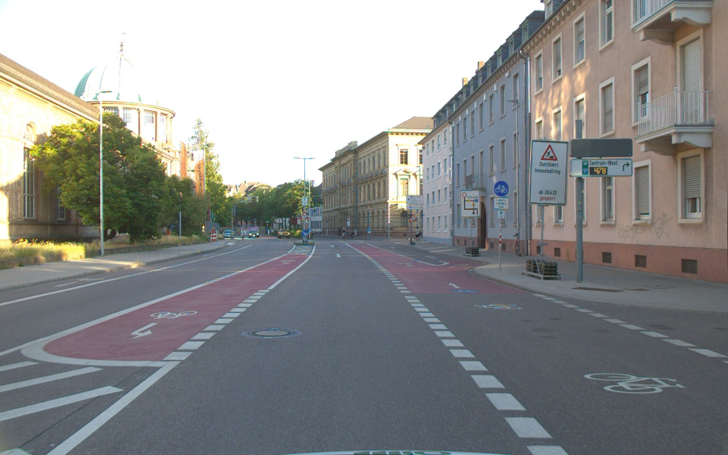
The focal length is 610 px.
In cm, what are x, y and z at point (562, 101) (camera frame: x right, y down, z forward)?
(928, -565, 2954)

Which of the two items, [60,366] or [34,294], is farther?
[34,294]

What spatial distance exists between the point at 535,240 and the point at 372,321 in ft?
82.3

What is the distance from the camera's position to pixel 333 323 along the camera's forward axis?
977 centimetres

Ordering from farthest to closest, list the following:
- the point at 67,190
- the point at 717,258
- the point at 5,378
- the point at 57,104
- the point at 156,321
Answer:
1. the point at 57,104
2. the point at 67,190
3. the point at 717,258
4. the point at 156,321
5. the point at 5,378

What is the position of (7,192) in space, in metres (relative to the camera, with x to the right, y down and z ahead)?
(-20.70, -1.69, 34.96)

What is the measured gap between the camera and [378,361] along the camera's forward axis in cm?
716

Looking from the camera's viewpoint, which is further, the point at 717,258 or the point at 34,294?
the point at 717,258

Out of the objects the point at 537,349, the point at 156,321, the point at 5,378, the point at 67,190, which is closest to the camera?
the point at 5,378

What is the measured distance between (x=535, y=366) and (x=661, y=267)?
15697 millimetres

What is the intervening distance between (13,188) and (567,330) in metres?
35.6

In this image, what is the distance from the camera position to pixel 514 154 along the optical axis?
37.5 metres

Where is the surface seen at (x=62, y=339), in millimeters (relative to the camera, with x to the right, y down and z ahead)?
(-4366, 1572, 8702)

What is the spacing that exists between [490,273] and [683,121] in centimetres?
760

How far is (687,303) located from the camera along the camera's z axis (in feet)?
43.4

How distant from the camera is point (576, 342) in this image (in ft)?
27.4

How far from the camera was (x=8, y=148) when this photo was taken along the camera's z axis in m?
35.2

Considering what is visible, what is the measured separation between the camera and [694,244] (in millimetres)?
18613

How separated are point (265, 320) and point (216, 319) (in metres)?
0.82

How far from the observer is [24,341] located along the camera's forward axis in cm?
865

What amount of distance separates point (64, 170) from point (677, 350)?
37393mm

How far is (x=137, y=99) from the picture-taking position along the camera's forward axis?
77898 millimetres

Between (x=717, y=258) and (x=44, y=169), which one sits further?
(x=44, y=169)
